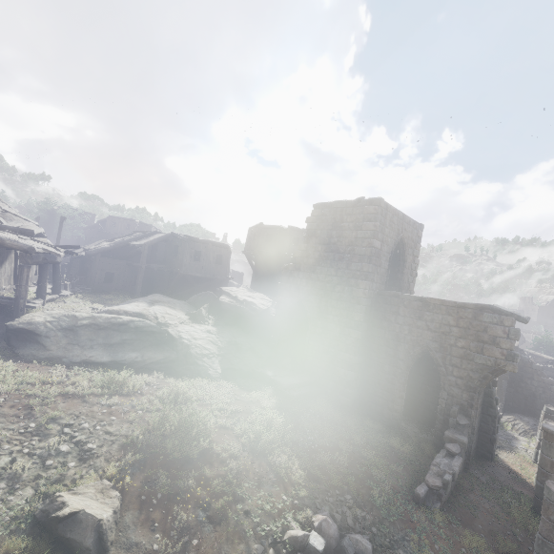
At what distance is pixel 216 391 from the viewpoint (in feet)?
41.9

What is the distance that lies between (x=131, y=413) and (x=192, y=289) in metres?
18.2

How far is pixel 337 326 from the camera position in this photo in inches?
627

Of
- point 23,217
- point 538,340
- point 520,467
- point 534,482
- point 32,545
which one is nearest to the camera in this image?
point 32,545

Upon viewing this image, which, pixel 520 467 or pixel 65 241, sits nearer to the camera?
pixel 520 467

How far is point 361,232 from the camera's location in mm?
15445

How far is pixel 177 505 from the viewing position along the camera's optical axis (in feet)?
23.4

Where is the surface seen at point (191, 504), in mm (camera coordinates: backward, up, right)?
(-7208, -5319, -1995)

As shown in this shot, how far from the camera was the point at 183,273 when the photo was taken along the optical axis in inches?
980

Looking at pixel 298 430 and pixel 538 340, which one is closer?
pixel 298 430

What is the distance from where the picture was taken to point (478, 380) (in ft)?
40.2

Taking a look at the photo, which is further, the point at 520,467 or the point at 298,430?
the point at 520,467

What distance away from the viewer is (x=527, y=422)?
2111 centimetres

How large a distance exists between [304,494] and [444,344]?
28.6ft

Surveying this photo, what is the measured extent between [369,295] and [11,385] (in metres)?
14.1

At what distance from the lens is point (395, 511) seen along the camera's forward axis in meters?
8.72

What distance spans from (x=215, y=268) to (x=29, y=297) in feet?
44.4

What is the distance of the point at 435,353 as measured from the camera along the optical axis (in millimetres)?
13469

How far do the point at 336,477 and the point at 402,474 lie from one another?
2.81m

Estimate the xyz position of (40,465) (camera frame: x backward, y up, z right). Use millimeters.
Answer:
(-7164, -4375, -5472)

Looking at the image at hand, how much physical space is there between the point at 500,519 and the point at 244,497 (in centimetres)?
871

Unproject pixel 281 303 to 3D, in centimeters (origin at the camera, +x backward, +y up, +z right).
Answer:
(-1888, -165, 31)

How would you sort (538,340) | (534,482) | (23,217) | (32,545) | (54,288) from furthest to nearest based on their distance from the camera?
(538,340) > (23,217) > (54,288) > (534,482) > (32,545)
